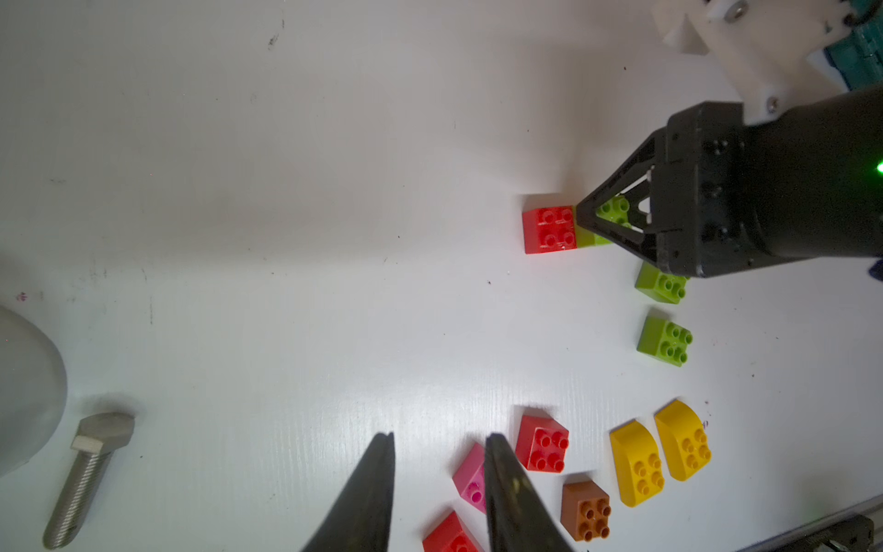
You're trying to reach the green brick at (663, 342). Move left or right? right
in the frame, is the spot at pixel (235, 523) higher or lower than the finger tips lower
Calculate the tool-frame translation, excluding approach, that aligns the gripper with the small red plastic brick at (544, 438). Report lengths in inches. right: 3.1 in, down: 4.8 in
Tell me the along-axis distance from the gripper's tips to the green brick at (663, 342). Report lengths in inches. ~6.0 in
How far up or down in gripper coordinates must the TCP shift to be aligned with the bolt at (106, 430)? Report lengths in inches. down: 2.2 in
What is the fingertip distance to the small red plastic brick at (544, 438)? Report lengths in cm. ~17.4 cm
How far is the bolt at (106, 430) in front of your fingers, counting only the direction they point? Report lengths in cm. ~5.0 cm
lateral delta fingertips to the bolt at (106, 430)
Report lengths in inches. left: 7.1 in
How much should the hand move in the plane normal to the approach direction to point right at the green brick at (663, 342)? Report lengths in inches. right: 7.7 in, down: 3.2 in
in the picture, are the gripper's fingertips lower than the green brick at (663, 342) yes
